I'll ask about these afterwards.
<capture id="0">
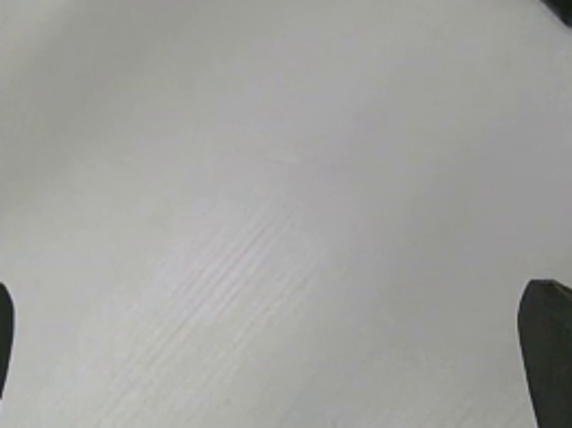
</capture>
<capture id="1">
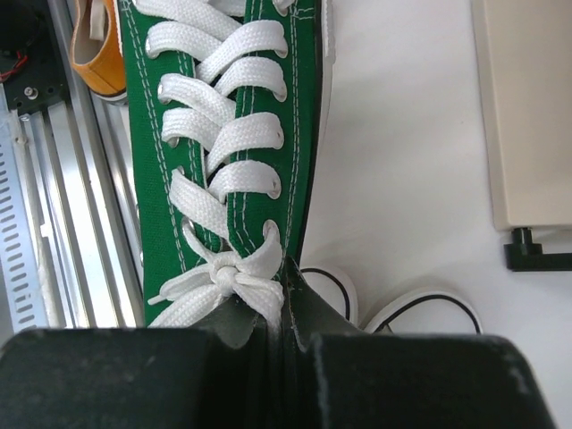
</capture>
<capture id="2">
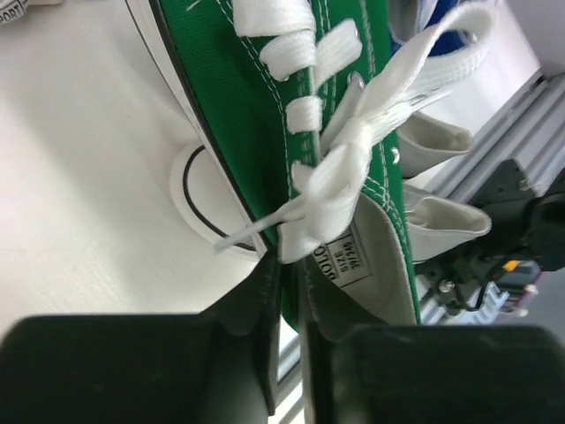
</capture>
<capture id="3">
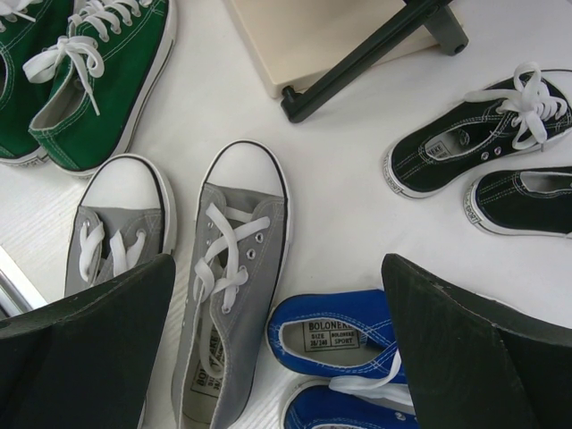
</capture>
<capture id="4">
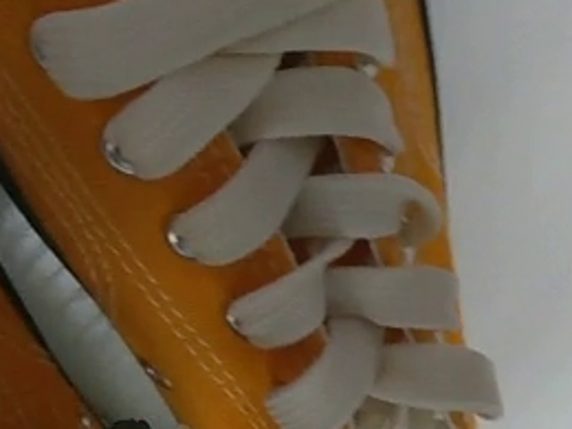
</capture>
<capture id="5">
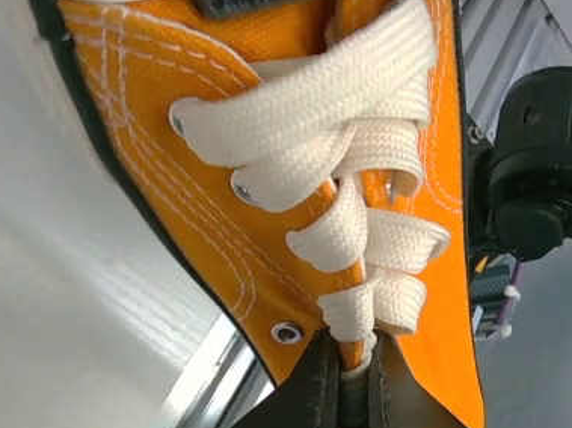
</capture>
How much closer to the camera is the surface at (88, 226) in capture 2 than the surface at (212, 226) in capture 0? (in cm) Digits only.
17

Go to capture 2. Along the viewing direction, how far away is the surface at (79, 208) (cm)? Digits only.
24

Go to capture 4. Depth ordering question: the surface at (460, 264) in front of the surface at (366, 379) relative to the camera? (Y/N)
N

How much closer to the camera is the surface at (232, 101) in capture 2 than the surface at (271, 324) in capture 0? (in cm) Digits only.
26

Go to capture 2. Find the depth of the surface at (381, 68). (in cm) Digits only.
12

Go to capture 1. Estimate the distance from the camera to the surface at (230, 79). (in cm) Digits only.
11

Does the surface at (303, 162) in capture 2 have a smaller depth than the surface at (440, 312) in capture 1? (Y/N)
Y

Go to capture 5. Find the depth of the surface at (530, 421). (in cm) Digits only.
42

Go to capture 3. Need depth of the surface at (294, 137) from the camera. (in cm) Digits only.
37

